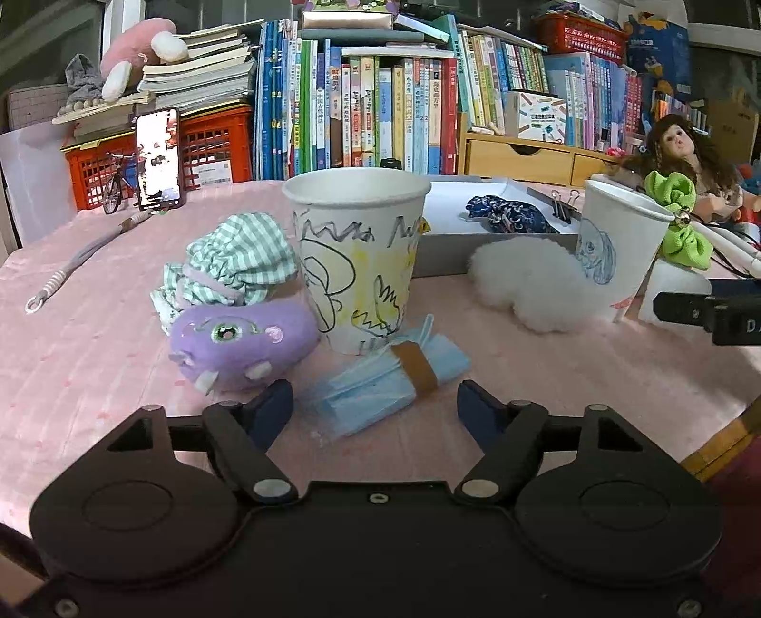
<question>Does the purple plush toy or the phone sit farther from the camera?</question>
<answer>phone</answer>
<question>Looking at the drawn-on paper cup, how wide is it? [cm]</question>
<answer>5.8</answer>
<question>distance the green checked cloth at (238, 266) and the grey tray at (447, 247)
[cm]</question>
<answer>14.7</answer>
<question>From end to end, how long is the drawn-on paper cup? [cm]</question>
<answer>9.9</answer>
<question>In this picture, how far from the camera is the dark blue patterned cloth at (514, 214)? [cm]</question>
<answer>31.9</answer>
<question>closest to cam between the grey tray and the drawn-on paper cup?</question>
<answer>drawn-on paper cup</answer>
